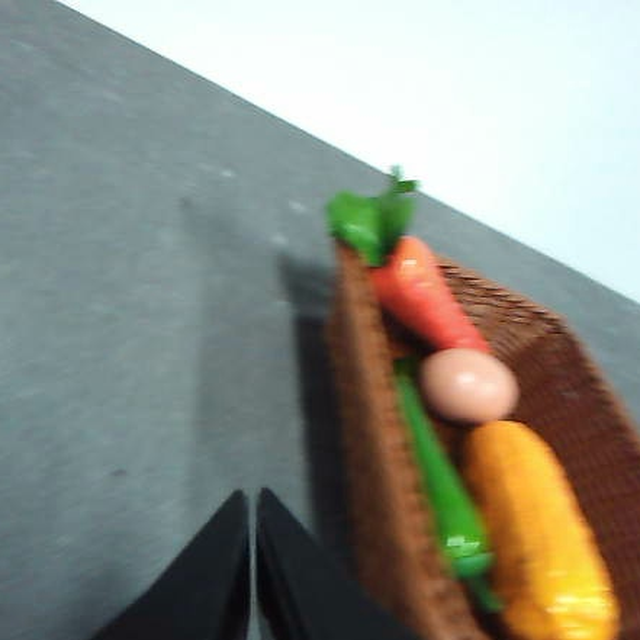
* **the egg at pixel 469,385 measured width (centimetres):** 5.6
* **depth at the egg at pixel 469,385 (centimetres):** 37.3
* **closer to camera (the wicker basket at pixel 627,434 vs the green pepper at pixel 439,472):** green pepper
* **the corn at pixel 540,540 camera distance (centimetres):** 28.1
